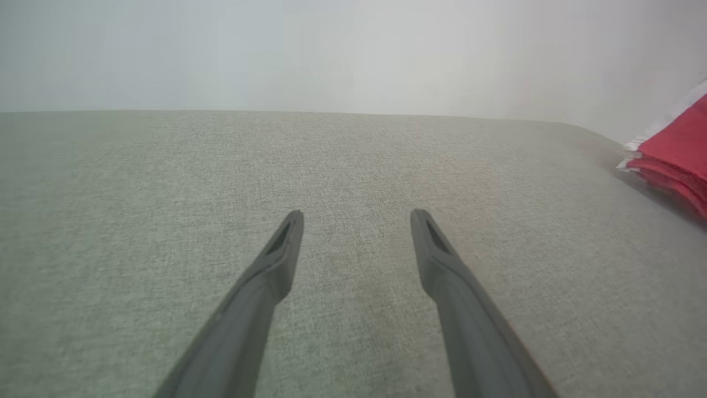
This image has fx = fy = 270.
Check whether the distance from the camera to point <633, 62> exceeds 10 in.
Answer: yes
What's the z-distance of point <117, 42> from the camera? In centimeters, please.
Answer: 35.6
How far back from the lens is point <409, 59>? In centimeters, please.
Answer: 49.7
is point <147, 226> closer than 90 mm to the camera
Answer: no
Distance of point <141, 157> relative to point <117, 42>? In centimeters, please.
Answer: 31.1
